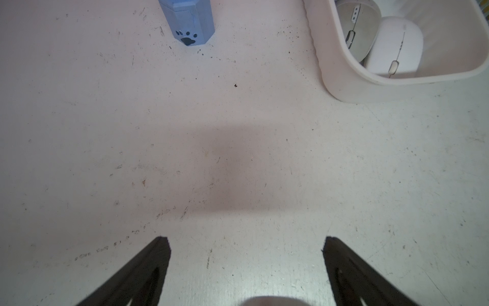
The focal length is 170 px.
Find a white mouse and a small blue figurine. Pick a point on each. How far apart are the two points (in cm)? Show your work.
White mouse: at (393, 60), depth ≈ 20.8 cm
Small blue figurine: at (187, 14), depth ≈ 20.0 cm
Gap in the image plane ≈ 25.2 cm
Depth gap = 20.8 - 20.0 = 0.8 cm
Total distance = sqrt(gap in the image plane^2 + depth gap^2) = sqrt(25.2^2 + 0.8^2) = 25.2 cm
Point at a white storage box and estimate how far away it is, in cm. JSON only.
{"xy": [432, 13], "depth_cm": 21.8}
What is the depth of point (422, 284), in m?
0.18
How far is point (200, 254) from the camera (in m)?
0.18
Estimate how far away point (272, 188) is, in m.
0.20
